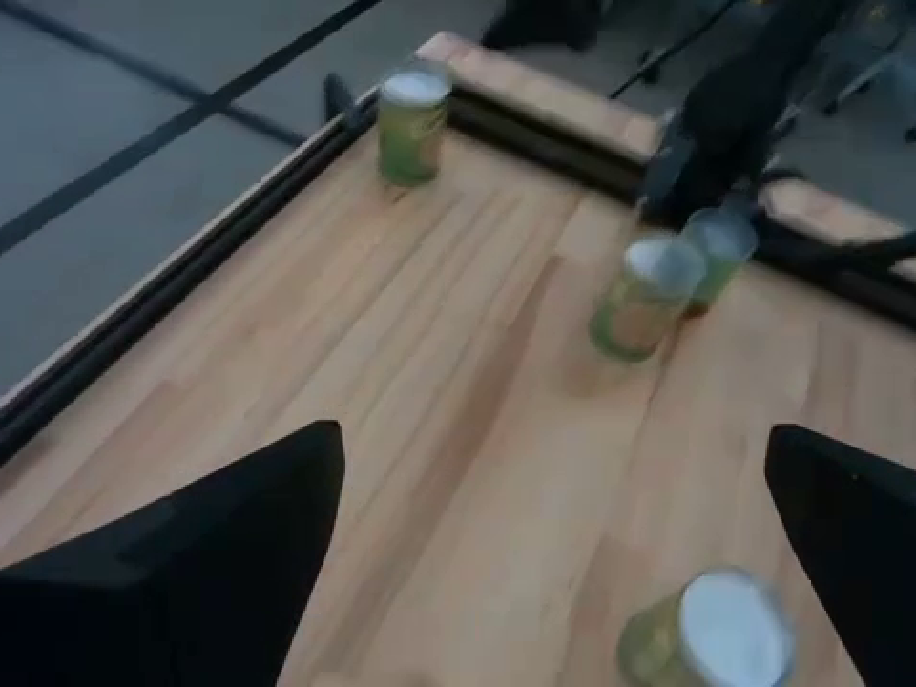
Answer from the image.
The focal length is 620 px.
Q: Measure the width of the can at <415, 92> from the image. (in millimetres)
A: 62
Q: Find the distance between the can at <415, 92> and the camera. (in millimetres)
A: 582
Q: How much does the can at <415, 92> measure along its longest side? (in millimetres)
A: 118
